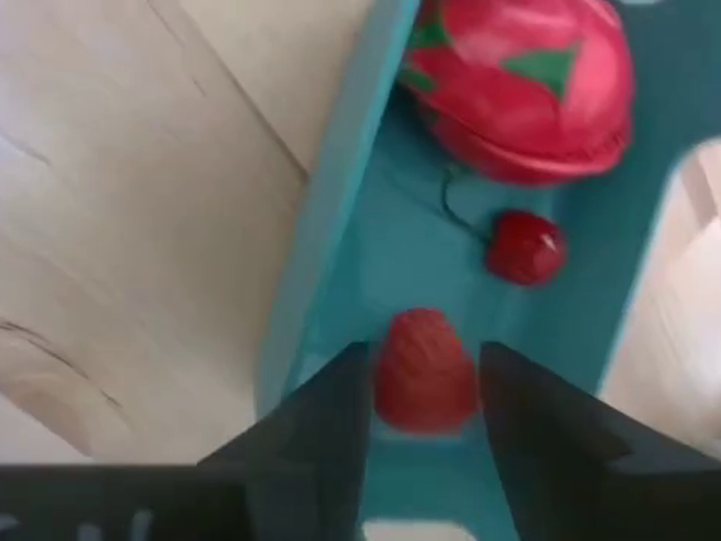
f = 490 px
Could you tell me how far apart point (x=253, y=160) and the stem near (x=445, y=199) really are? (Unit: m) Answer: Looks like 0.057 m.
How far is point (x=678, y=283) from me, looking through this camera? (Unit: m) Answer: Point (x=678, y=283) sits about 0.208 m away.
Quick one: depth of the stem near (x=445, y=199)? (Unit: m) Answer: The stem near (x=445, y=199) sits about 0.148 m away.
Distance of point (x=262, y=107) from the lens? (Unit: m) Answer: About 0.132 m from the camera.
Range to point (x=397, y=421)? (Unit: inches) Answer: Roughly 4.1 in.
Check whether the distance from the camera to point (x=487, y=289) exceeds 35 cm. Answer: no
